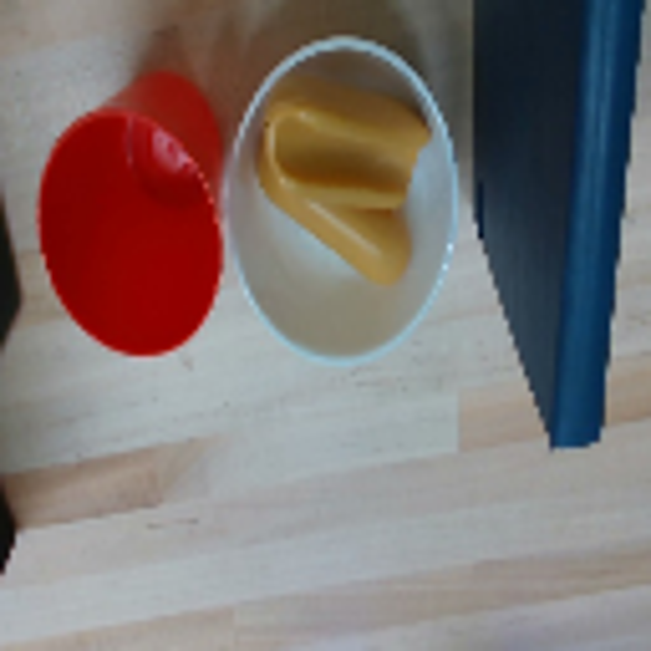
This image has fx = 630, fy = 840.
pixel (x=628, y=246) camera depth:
0.342 m
